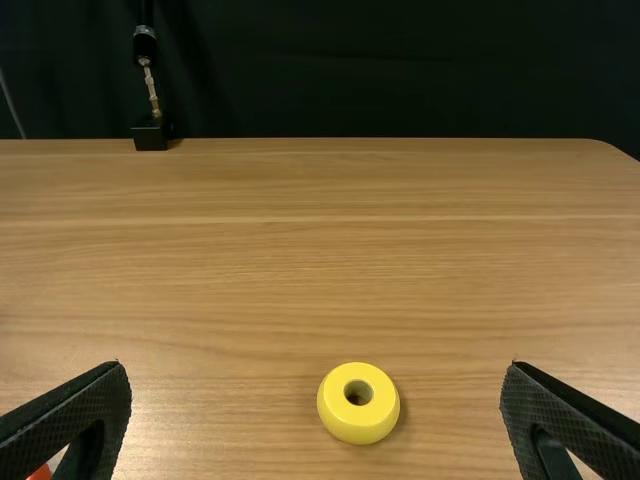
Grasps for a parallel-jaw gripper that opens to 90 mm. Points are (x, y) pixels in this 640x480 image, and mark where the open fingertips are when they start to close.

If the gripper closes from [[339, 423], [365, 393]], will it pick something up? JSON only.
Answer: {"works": false, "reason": "too_narrow"}

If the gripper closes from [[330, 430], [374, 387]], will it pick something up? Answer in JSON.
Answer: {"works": false, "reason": "too_narrow"}

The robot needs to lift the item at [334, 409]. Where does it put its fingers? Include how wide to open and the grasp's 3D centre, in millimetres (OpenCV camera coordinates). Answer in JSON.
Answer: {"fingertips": [[302, 400], [415, 421]], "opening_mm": 69, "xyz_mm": [27, 103, 234]}

